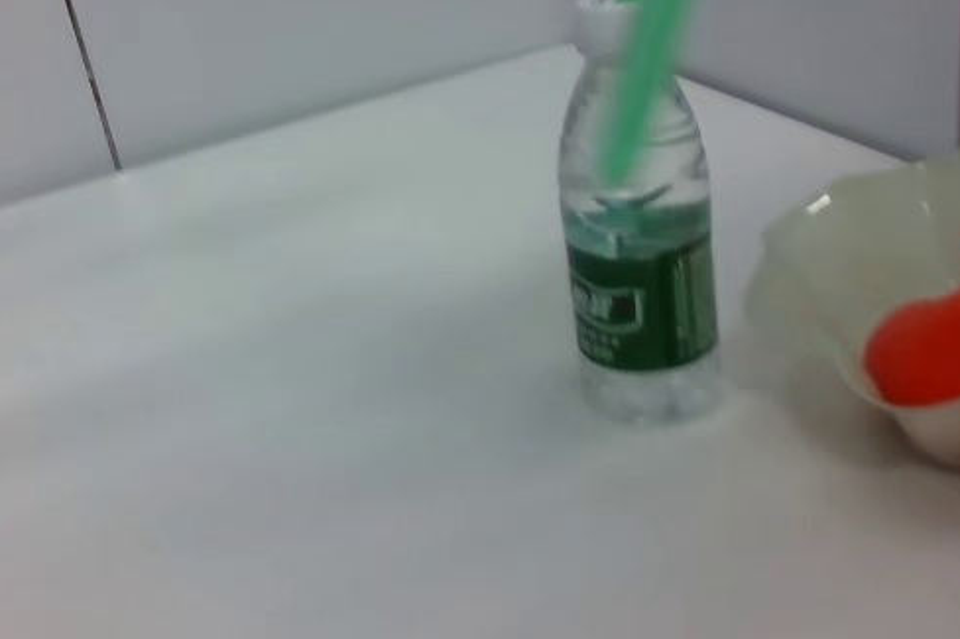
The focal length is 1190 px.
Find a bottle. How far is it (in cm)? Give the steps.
Position in the image: (638, 236)
Endpoints: (563, 212), (708, 198)
Apparent size = √((708 - 563)² + (212 - 198)²) = 146 px
Actual size ≈ 5.6 cm
Depth = focal length · actual size / apparent size = 1190 · 5.6 / 146 = 45.6 cm
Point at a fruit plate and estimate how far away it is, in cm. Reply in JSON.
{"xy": [874, 246], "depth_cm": 54.0}
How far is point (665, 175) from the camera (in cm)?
45.7
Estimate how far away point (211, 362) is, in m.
0.612
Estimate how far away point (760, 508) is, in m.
0.446
